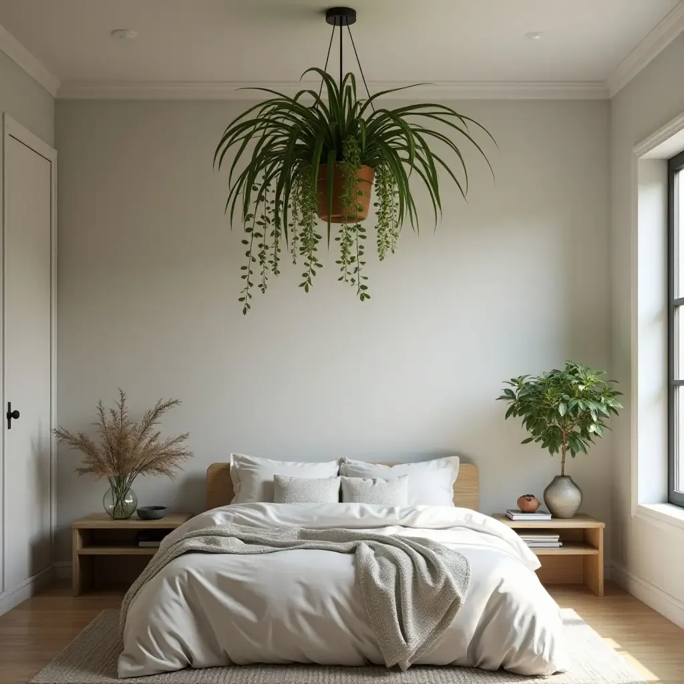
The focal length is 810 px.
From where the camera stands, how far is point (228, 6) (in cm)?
417

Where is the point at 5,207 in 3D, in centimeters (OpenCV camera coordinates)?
(-192, -77, 462)

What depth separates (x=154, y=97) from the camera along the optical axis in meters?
5.39

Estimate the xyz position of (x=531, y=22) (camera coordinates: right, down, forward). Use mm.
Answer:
(1022, -1725, 4383)

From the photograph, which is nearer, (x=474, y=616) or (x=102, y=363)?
(x=474, y=616)

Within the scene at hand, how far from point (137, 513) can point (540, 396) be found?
101 inches

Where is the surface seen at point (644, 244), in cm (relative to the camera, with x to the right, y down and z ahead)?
(183, -59, 492)

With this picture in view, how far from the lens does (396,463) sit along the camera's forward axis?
17.5 feet

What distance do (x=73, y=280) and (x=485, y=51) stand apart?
299 centimetres

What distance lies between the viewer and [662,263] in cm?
491

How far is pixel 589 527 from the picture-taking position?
192 inches

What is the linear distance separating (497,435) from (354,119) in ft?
8.81

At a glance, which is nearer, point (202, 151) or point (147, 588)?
point (147, 588)

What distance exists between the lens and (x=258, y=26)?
4426 millimetres

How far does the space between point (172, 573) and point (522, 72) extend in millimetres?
3680

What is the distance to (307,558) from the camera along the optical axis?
3633 mm

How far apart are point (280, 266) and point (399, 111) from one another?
211cm

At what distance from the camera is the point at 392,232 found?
3.60 m

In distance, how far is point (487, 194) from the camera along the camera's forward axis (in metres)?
5.41

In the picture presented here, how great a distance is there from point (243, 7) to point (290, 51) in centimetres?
65
